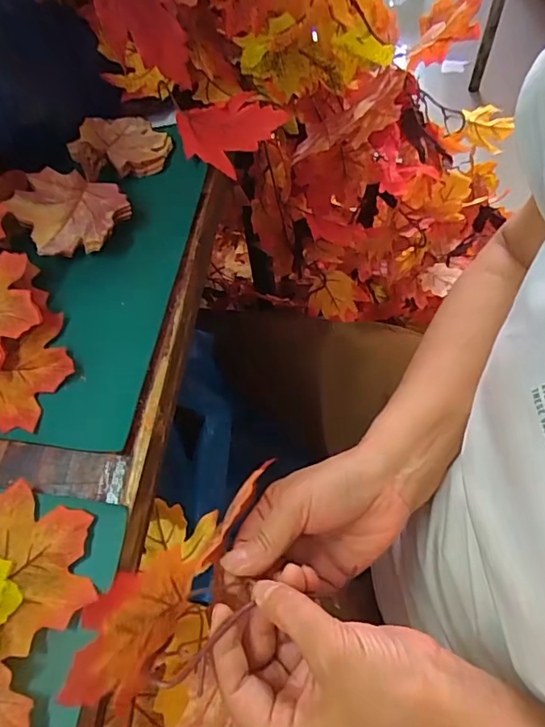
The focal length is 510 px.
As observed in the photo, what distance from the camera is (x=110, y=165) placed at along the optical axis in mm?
429

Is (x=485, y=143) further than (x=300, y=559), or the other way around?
(x=485, y=143)

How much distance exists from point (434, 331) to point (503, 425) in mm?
119

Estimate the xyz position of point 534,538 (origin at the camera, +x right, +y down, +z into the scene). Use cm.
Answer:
(12.6, 8.4, 24.3)

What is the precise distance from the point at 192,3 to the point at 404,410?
0.38 metres

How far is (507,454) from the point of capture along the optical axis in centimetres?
26.7

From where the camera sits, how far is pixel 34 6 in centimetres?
41.7

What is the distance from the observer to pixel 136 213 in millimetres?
423

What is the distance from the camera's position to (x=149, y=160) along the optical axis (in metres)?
0.45

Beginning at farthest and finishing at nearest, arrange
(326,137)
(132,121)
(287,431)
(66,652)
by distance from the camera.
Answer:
(287,431) > (326,137) > (132,121) > (66,652)

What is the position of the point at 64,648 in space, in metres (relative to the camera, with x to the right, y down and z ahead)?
(-0.119, 0.163, 0.289)

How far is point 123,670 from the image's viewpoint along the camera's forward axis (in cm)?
26.2

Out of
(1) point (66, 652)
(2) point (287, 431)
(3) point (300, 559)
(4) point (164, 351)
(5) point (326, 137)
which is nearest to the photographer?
(1) point (66, 652)

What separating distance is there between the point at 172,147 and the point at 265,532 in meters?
0.34

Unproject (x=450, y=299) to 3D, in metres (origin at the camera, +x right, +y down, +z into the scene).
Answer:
(0.136, -0.049, 0.385)

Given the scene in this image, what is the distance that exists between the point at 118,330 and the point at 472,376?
25.4 centimetres

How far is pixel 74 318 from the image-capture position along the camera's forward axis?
380mm

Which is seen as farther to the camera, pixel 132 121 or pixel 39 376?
pixel 132 121

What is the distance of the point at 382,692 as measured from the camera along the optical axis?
0.762 feet

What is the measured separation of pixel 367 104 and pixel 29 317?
41.5 centimetres

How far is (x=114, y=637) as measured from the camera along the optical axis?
0.819 ft

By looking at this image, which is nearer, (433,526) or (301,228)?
(433,526)

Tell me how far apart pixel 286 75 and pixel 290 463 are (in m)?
0.45
